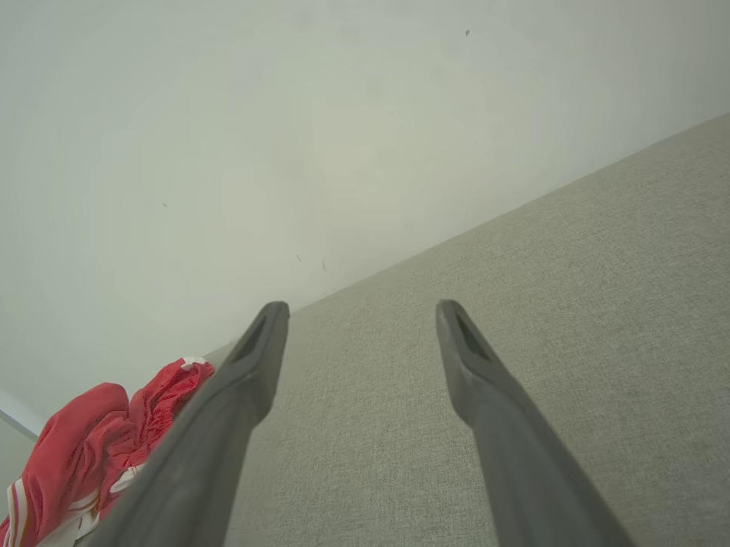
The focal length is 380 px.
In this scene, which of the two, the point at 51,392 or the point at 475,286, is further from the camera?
the point at 51,392

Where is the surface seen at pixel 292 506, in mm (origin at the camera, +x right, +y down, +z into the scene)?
(-51, 162, 250)

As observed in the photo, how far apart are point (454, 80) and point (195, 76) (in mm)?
368

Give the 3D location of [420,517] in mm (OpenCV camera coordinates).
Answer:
(30, 135, 196)

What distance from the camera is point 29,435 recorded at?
106.3 centimetres

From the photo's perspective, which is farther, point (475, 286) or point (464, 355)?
point (475, 286)

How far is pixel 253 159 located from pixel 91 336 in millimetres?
602

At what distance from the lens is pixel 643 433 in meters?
0.17

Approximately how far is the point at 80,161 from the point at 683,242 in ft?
2.73

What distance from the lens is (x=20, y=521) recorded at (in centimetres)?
34.6

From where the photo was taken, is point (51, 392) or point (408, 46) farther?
point (51, 392)

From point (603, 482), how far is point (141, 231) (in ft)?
2.52

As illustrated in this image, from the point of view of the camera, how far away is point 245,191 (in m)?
0.63

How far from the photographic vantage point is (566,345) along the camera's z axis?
237 millimetres

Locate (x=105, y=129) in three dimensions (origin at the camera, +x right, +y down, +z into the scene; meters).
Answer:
(-0.418, -0.232, 0.626)

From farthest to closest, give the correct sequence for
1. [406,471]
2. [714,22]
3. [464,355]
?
[714,22], [406,471], [464,355]

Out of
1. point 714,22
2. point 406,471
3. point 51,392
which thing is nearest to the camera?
point 406,471

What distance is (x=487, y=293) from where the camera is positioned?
12.79 inches

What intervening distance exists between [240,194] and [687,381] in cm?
61.6

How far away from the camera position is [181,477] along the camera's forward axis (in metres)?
0.06

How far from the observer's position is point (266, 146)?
0.60 meters

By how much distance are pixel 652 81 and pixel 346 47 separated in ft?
1.28

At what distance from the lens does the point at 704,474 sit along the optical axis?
0.15 meters
